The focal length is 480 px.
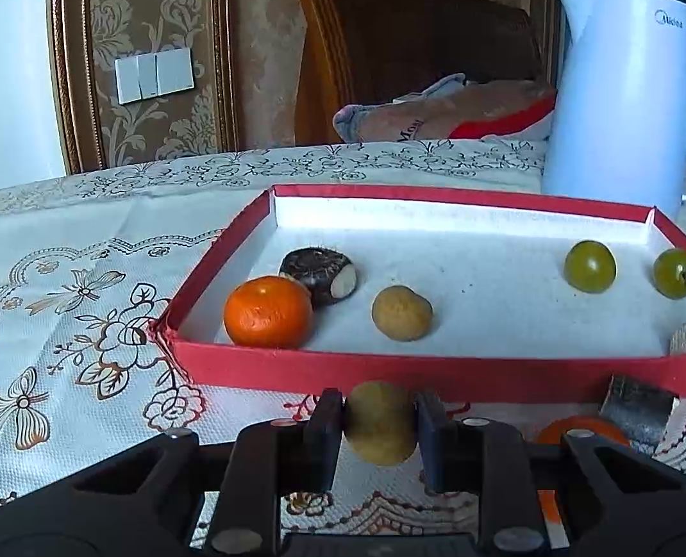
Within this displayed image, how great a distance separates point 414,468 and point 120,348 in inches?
6.84

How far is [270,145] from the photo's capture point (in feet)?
3.991

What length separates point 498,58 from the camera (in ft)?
6.263

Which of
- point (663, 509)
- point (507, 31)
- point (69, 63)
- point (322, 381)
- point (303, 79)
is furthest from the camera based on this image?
point (507, 31)

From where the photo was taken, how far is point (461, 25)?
1637 mm

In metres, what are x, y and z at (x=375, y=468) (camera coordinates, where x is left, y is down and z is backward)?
(-0.012, 0.076, -0.183)

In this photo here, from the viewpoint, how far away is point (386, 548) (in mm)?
58

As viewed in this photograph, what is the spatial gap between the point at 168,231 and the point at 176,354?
207 millimetres

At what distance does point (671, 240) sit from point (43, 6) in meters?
0.950

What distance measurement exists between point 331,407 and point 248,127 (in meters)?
1.115

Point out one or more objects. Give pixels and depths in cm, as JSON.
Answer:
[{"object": "red tray", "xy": [448, 368], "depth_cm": 19.5}, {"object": "flowered tablecloth", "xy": [31, 307], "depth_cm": 29.1}, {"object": "brown fruit", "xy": [381, 423], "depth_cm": 13.5}]

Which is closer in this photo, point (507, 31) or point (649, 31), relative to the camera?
point (649, 31)

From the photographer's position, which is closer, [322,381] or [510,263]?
[322,381]

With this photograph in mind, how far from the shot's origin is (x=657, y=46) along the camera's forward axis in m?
0.313

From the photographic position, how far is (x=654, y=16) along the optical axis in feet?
0.986

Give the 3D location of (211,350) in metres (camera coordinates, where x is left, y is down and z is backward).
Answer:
(0.057, 0.031, -0.202)

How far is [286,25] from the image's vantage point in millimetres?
1122

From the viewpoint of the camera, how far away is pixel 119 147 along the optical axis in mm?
840
